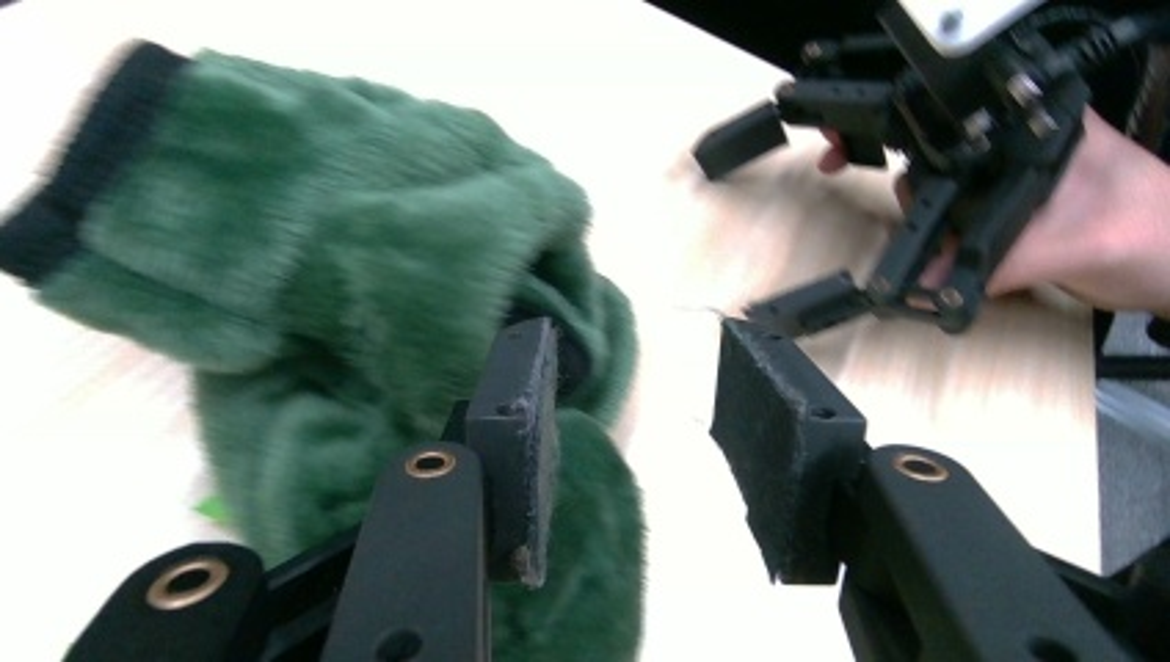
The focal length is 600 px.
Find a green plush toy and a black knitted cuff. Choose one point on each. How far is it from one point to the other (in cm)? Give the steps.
Green plush toy: at (299, 224), depth ≈ 13.5 cm
Black knitted cuff: at (37, 233), depth ≈ 12.9 cm
Offset across the image ≈ 5.4 cm
Depth offset = 13.5 - 12.9 = 0.6 cm
Total distance = √(offset across the image² + depth offset²) = √(5.4² + 0.6²) = 5.4 cm
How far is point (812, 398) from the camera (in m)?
0.08
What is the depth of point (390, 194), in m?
0.14
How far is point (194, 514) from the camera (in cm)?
16.4
